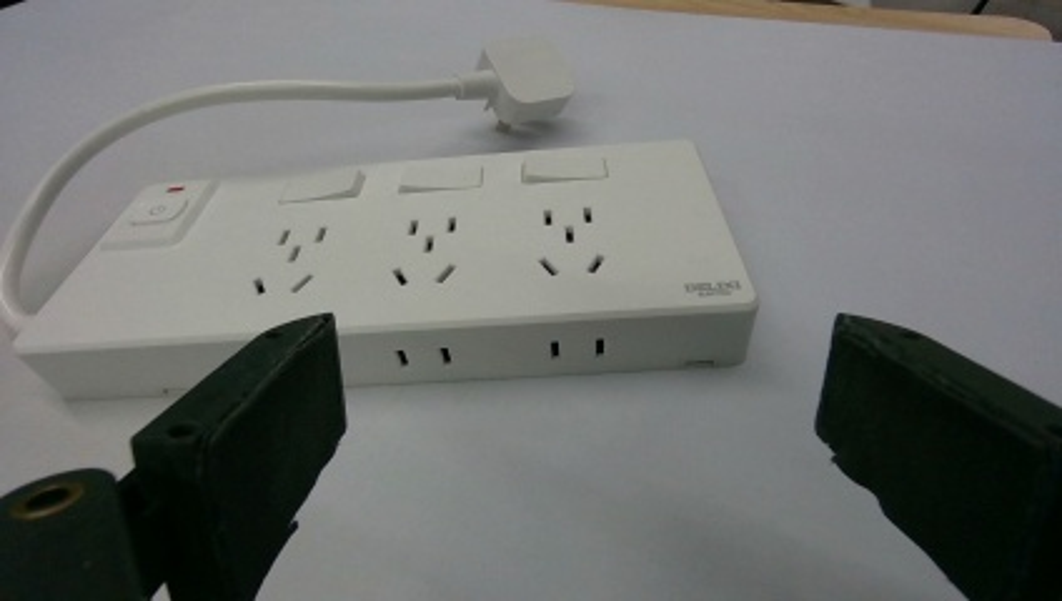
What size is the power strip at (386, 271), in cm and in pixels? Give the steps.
Physical size ≈ 21.0 cm
Opposite edges: (58, 291), (738, 251)
Size in the image = √((738 − 58)² + (291 − 251)²) = 681 px
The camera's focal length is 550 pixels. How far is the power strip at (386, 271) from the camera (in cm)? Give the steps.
Depth = focal length × physical size / size in the image = 550 × 21.0 / 681 = 17.0 cm
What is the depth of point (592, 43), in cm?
32.6
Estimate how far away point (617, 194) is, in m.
0.181
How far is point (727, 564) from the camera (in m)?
0.121
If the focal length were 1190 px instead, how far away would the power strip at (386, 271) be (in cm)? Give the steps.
Depth = focal length × physical size / size in the image = 1190 × 21.0 / 681 = 36.7 cm
